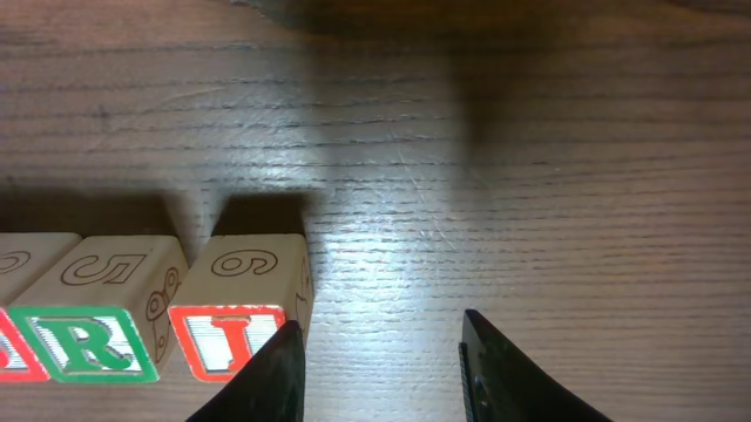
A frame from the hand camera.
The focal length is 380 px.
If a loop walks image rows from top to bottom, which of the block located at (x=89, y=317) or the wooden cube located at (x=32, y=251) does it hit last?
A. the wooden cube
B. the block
B
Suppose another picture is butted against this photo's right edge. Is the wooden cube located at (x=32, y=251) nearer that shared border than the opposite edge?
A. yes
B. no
B
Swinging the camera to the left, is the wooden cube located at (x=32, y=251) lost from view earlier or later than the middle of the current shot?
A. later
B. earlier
A
